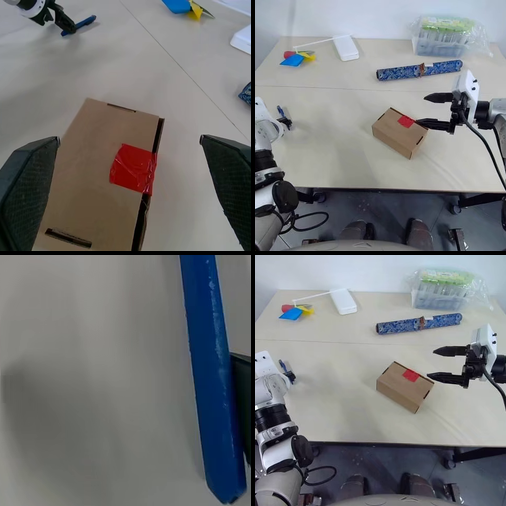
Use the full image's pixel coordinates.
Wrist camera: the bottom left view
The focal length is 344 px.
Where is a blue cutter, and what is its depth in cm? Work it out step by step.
Pixel: (204, 299)
Endpoints: (186, 316), (223, 311)
Apparent size = √((223 − 186)² + (316 − 311)²) = 37 px
Real size ≈ 1.0 cm
Distance from the camera = focal length × real size / apparent size = 344 × 1.0 / 37 = 9.3 cm
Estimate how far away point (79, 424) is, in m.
0.105
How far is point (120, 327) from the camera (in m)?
0.110
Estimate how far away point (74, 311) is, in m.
0.114
